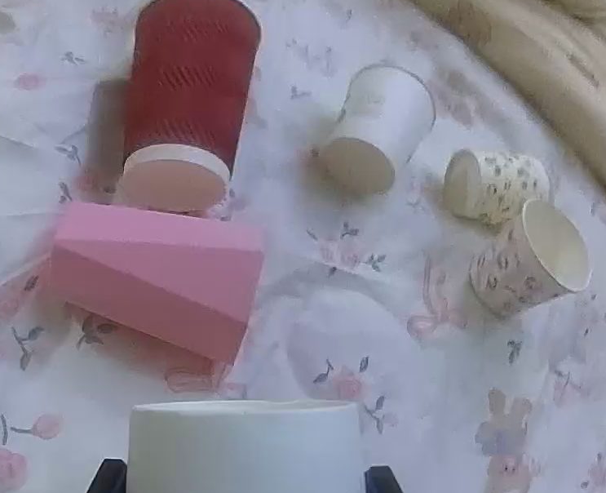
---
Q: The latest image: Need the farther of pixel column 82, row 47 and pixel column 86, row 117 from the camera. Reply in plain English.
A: That's pixel column 82, row 47.
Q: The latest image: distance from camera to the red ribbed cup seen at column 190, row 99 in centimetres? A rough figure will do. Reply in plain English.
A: It's roughly 27cm from the lens.
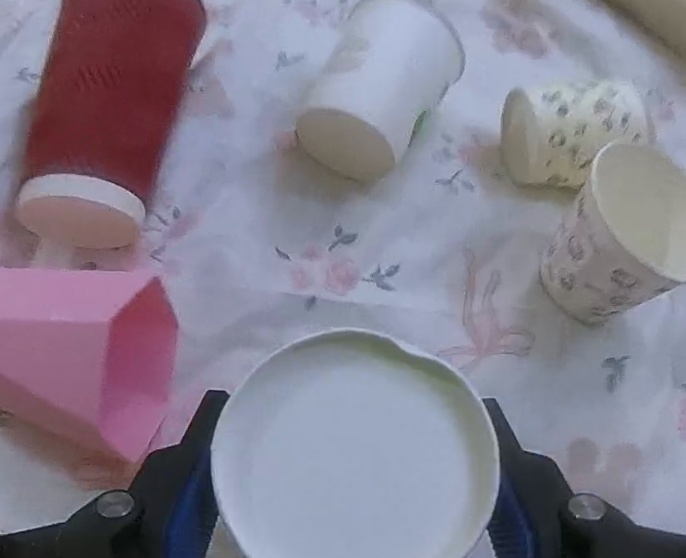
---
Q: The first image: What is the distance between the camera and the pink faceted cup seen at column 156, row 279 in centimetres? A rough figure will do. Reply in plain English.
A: I'd say 21cm.
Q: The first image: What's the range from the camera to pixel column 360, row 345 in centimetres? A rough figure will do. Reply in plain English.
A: Somewhere near 30cm.
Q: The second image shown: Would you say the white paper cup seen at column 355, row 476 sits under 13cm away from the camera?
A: yes
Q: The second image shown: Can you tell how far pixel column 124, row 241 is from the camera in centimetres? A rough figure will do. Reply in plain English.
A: About 21cm from the camera.
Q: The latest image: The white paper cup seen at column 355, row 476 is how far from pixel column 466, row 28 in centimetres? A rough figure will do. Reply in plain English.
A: I get 34cm.
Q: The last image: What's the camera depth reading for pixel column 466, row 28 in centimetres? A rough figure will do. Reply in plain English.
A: Maybe 33cm.
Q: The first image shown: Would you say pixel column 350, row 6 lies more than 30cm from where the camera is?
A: yes
